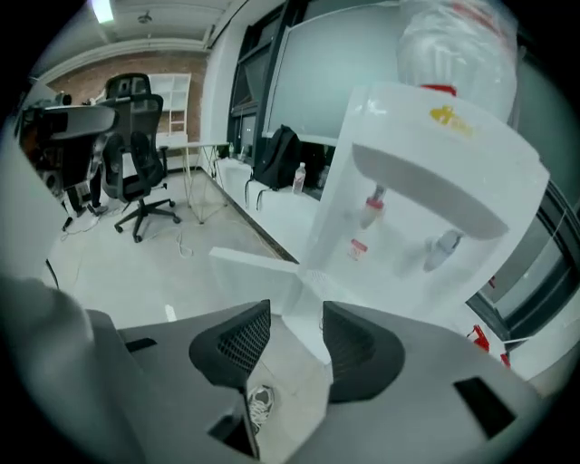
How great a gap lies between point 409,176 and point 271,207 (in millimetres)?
929

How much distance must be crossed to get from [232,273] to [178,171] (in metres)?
3.443

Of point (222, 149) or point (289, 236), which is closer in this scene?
point (289, 236)

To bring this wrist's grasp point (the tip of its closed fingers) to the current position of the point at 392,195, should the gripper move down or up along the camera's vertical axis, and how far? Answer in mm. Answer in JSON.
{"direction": "up", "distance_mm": 109}

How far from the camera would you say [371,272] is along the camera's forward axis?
246 millimetres

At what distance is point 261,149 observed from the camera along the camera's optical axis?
4.809 feet

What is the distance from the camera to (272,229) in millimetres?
1065

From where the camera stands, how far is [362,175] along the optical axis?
20.3 centimetres

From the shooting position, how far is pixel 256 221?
1212 mm

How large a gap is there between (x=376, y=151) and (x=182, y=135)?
3.702 metres

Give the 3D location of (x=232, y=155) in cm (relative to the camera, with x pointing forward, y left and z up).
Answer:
(195.6, 97.3, 123.8)

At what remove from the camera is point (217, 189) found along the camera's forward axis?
6.261 ft

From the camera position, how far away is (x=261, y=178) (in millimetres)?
1135

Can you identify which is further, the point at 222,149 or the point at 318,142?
the point at 222,149

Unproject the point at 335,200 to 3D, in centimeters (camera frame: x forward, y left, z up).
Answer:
(24.6, -8.1, 5.8)

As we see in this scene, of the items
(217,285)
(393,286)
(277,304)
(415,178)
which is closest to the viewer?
(415,178)

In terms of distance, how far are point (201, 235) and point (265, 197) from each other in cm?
64.7

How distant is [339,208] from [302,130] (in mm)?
1169

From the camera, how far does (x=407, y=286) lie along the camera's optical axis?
7.71 inches

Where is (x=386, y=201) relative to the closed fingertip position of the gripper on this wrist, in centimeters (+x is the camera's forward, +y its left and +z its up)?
(8.3, -15.6, 10.0)

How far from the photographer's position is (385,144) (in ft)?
0.504

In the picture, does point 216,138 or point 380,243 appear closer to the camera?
point 380,243

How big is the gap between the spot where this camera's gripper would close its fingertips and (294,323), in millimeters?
612

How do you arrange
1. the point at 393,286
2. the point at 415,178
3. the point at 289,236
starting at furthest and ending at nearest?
the point at 289,236 > the point at 393,286 > the point at 415,178

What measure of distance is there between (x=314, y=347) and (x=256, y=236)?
91.8 cm

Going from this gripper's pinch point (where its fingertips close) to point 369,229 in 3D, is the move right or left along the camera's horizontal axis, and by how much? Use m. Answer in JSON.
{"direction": "right", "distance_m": 0.145}

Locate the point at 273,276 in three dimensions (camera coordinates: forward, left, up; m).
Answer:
(0.437, 0.063, -0.150)
